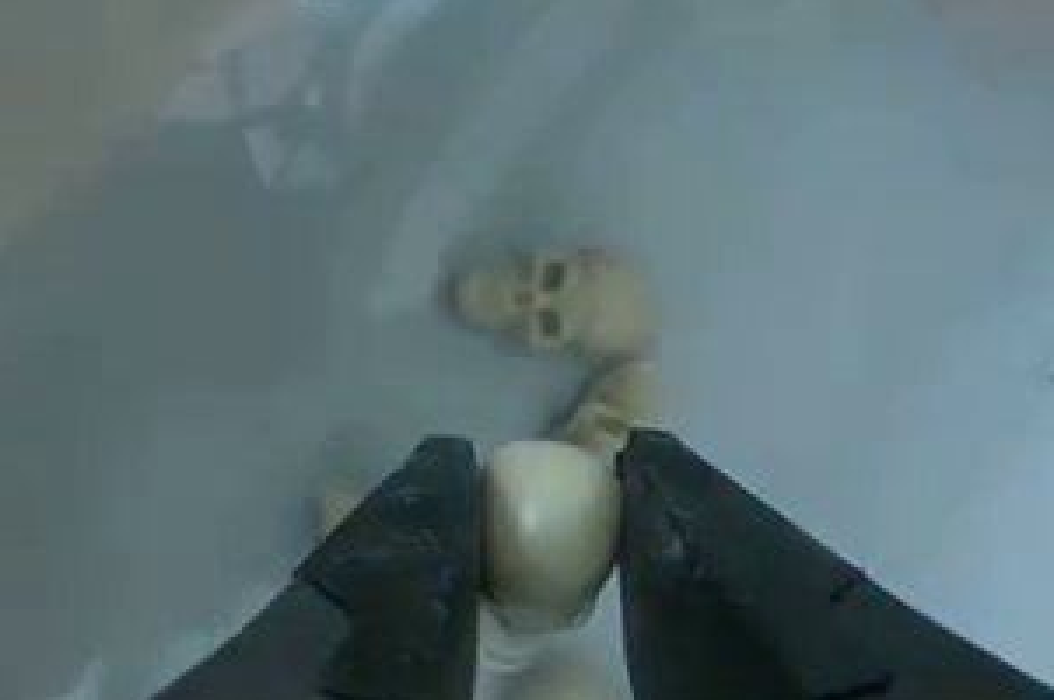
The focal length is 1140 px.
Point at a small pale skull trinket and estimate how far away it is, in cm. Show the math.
Pixel: (541, 526)
Edges: (553, 442), (553, 631)
Size in the image = 631 - 442 = 189 px
Physical size ~ 1.6 cm
Distance = focal length * physical size / size in the image = 1140 * 1.6 / 189 = 9.7 cm
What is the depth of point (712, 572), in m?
0.076
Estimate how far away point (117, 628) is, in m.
0.145
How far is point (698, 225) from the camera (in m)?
0.163
